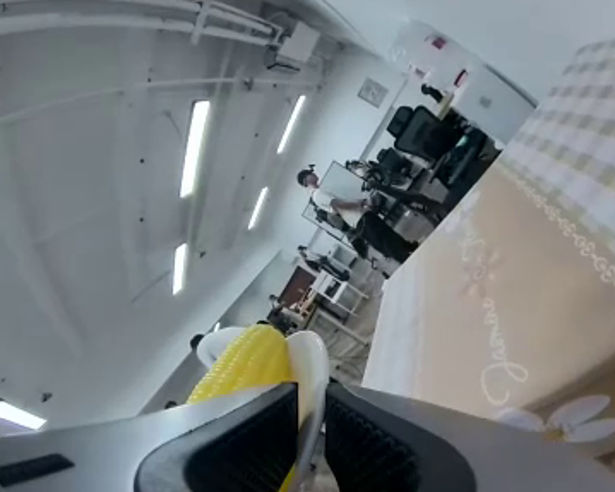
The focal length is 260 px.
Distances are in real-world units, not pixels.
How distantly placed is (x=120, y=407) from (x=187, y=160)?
3981 millimetres

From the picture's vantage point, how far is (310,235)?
510.3 cm

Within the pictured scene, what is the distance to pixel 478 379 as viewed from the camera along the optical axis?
25.5cm

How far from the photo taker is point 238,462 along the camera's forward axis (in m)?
0.064

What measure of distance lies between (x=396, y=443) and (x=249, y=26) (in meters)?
3.119

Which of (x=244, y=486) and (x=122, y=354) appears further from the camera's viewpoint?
(x=122, y=354)

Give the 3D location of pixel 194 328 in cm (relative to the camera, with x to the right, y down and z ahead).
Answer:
(-224.0, 160.9, 470.8)

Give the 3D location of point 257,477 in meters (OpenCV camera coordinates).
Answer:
(-0.018, 0.082, 0.071)

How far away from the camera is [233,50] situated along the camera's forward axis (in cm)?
283.2

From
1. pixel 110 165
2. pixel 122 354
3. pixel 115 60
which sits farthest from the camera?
pixel 122 354

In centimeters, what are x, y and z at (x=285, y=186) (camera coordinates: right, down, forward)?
(-45.9, -122.7, 516.8)

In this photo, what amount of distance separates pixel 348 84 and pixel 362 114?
65.3 centimetres

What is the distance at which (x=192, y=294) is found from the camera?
16.863ft

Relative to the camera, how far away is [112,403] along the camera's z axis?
10.321 feet

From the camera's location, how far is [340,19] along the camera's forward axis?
231.8 cm

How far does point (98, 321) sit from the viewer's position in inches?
136.82

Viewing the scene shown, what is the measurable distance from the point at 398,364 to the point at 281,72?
447.0cm

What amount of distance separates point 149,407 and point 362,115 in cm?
664.0

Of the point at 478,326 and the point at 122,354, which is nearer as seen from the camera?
the point at 478,326

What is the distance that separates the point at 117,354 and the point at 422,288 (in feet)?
16.952

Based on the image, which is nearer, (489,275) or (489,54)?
(489,275)

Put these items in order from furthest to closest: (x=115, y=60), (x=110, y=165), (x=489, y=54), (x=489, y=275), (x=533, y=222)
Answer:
(x=110, y=165)
(x=115, y=60)
(x=489, y=54)
(x=489, y=275)
(x=533, y=222)

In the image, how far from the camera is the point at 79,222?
2526 millimetres
